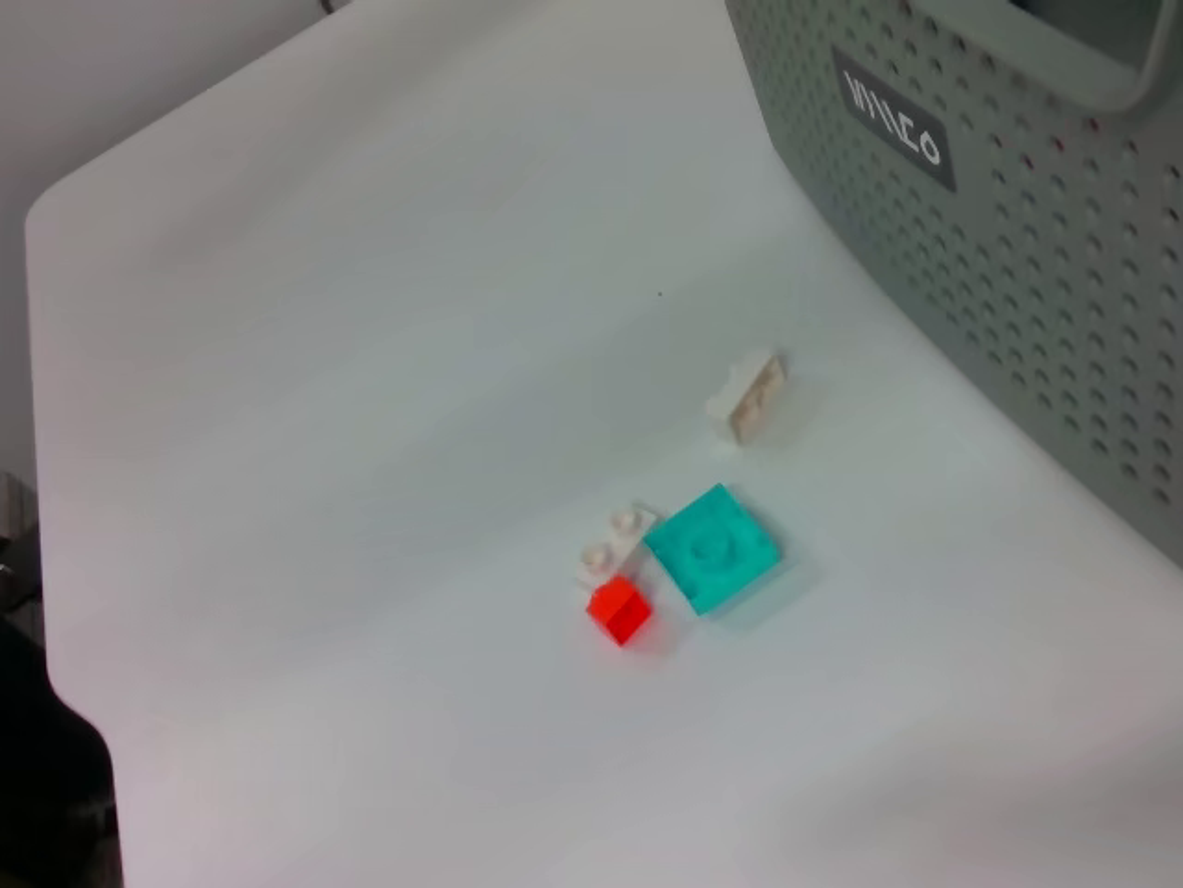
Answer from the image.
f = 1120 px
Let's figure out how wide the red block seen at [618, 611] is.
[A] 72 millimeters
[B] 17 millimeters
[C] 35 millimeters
[B]
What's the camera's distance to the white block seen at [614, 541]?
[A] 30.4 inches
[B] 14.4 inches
[B]
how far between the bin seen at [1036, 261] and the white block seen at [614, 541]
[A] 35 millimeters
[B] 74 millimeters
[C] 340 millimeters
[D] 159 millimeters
[D]
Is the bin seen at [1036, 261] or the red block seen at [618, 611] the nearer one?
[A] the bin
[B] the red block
[A]
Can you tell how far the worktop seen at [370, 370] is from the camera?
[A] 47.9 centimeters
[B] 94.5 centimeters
[A]
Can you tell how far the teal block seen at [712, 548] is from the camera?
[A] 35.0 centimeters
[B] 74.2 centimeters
[A]
